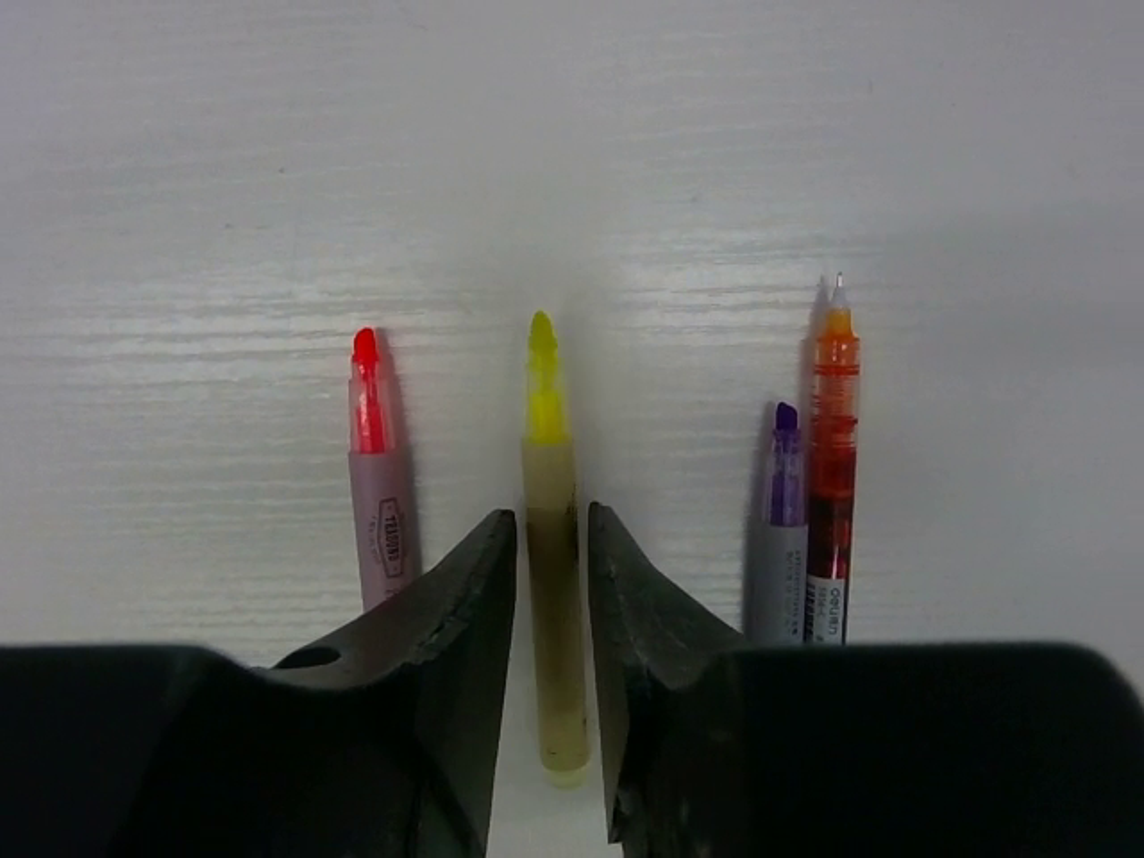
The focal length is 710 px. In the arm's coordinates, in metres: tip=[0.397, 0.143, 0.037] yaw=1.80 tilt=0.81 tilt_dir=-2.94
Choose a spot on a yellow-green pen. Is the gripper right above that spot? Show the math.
Yellow-green pen: at (549, 460)
Where the gripper would land: (550, 525)
Offset right in the image ≈ 0.000 m
Offset up in the image ≈ 0.013 m
Image right, in the arm's axes = (cos(yaw), sin(yaw)) = (cos(1.80), sin(1.80)) = (-0.227, 0.974)
Image up, in the arm's axes = (-sin(yaw), cos(yaw)) = (-0.974, -0.227)
Move = offset right × image right + offset up × image up = 0.000 × (-0.227, 0.974) + 0.013 × (-0.974, -0.227) = (-0.013, -0.003) m
New position = tip + move = (0.397, 0.143) + (-0.013, -0.003) = (0.384, 0.140) m
Distance to move = √((-0.013)² + (-0.003)²) = 0.013 m
Lined up (within 0.02 m)? 0.013 < 0.02, so yes
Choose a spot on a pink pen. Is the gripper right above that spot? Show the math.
Pink pen: at (386, 540)
Where the gripper would land: (550, 525)
Offset right in the image ≈ -0.035 m
Offset up in the image ≈ -0.003 m
Image right, in the arm's axes = (cos(yaw), sin(yaw)) = (cos(1.80), sin(1.80)) = (-0.227, 0.974)
Image up, in the arm's axes = (-sin(yaw), cos(yaw)) = (-0.974, -0.227)
Move = offset right × image right + offset up × image up = -0.035 × (-0.227, 0.974) + (-0.003) × (-0.974, -0.227) = (0.011, -0.033) m
New position = tip + move = (0.397, 0.143) + (0.011, -0.033) = (0.408, 0.110) m
Distance to move = √(0.011² + (-0.033)²) = 0.035 m
Lined up (within 0.02 m)? 0.035 ≥ 0.02, so no
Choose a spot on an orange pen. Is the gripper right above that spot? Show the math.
Orange pen: at (835, 347)
Where the gripper would land: (550, 525)
Offset right in the image ≈ 0.061 m
Offset up in the image ≈ 0.036 m
Image right, in the arm's axes = (cos(yaw), sin(yaw)) = (cos(1.80), sin(1.80)) = (-0.227, 0.974)
Image up, in the arm's axes = (-sin(yaw), cos(yaw)) = (-0.974, -0.227)
Move = offset right × image right + offset up × image up = 0.061 × (-0.227, 0.974) + 0.036 × (-0.974, -0.227) = (-0.049, 0.051) m
New position = tip + move = (0.397, 0.143) + (-0.049, 0.051) = (0.348, 0.194) m
Distance to move = √((-0.049)² + 0.051²) = 0.071 m
Lined up (within 0.02 m)? 0.071 ≥ 0.02, so no
